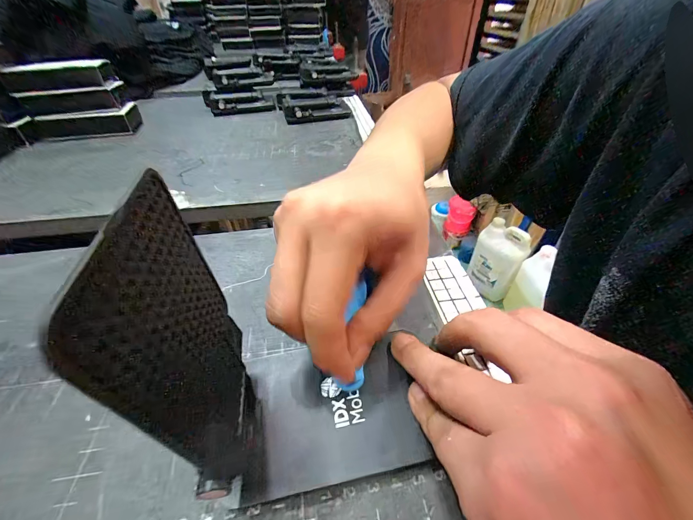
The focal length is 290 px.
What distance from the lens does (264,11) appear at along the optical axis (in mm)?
1096

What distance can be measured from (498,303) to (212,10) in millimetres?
1644

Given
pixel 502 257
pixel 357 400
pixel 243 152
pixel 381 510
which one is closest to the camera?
pixel 381 510

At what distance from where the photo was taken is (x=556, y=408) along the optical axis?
0.078 m

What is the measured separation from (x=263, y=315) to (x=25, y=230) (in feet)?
0.926

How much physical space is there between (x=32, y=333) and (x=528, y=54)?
1.421 ft

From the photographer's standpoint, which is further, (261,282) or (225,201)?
(225,201)

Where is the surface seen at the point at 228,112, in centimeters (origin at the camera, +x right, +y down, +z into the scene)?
(-20.8, -25.9, 51.9)

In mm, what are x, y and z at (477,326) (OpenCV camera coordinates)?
(55, 28, 123)

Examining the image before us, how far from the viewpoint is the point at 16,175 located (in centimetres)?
35.3

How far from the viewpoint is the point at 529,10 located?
99.2cm

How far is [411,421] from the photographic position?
0.140 meters

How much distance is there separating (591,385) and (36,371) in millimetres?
265

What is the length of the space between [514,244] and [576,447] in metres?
1.153

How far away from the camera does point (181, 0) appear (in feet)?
4.585

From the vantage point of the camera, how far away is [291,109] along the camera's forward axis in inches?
18.52

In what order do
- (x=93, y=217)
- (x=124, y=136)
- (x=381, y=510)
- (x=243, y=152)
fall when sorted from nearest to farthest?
(x=381, y=510)
(x=93, y=217)
(x=243, y=152)
(x=124, y=136)

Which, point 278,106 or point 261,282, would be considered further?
point 278,106

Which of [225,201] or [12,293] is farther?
[225,201]

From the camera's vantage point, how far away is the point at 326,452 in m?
0.131

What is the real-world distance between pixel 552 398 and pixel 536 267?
113.6 cm

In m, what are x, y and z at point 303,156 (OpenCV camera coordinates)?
(-0.056, -0.135, 0.383)

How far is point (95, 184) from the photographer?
334mm
